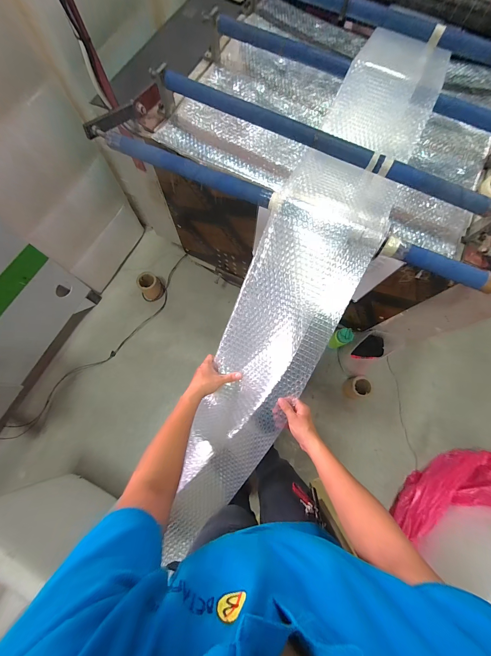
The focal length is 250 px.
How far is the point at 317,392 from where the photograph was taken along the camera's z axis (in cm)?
123.4

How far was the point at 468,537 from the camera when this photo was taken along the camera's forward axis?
0.909 m

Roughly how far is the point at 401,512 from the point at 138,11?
206.8 cm

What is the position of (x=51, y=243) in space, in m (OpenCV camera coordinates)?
(-0.760, -0.331, 0.968)

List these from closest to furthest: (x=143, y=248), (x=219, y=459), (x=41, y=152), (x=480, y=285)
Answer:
1. (x=480, y=285)
2. (x=219, y=459)
3. (x=41, y=152)
4. (x=143, y=248)

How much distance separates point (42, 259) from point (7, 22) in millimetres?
635

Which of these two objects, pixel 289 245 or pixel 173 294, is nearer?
pixel 289 245

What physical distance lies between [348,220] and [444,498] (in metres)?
1.205

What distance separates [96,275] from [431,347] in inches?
68.20

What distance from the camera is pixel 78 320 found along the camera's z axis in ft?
4.161

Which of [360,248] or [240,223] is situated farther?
[240,223]

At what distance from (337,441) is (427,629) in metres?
1.097

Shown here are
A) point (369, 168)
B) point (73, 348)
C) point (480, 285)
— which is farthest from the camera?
point (73, 348)

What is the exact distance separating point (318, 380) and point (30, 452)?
1.348 m

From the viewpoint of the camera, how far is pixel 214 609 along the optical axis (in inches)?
7.48

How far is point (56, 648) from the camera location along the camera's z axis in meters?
0.138

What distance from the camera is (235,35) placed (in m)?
0.758

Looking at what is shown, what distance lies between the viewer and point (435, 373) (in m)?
1.243

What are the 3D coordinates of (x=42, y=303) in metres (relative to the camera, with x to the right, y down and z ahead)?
(-0.871, -0.106, 1.059)

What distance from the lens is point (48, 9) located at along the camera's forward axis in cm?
64.5

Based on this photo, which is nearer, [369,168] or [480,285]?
[480,285]

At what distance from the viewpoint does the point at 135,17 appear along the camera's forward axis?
31.15 inches

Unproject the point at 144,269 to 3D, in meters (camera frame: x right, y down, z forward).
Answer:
(-0.603, -0.352, 1.479)
